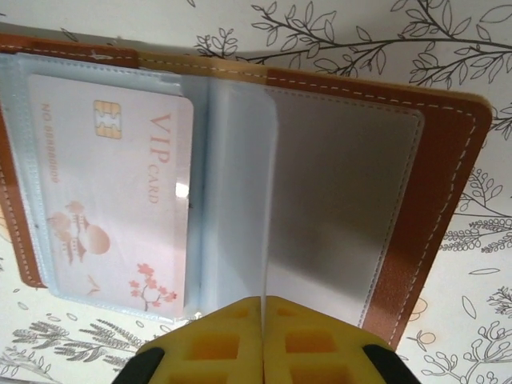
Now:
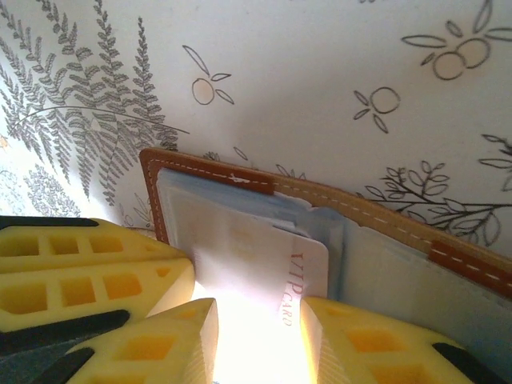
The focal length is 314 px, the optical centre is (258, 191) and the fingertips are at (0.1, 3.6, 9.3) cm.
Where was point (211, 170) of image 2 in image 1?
[67, 50]
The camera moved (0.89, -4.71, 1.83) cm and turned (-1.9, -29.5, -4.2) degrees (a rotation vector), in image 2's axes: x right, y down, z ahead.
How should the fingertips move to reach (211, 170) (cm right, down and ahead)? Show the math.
In image 1: (67, 50)
Lens distortion: small
With the camera's turn undone = (67, 50) rotated by (1.9, 29.5, 4.2) degrees = (256, 52)
Disparity in y = 52 - 170 = -118 px
Pixels from centre = 52 - 191 = -139 px
Depth = (focal length * move down - pixels from centre * move ahead) / disparity = (314 * (-4.71) - (-139) * 1.83) / (-118) = (-1478.94 - (-254.37)) / (-118) = -1224.57 / (-118) = 10.4 cm
Right of the camera = (x - centre x) * depth / focal length = (211 - 258) * 10.4 / 314 = -1.6 cm
Down from the camera = (y - centre y) * depth / focal length = (170 - 191) * 10.4 / 314 = -0.7 cm
From the fingertips = (right, down, depth) - fingertips = (-1.6, -0.7, 10.4) - (0.1, 3.6, 9.3) = (-1.7, -4.3, 1.1) cm
Would the fingertips close on that exact spot? no
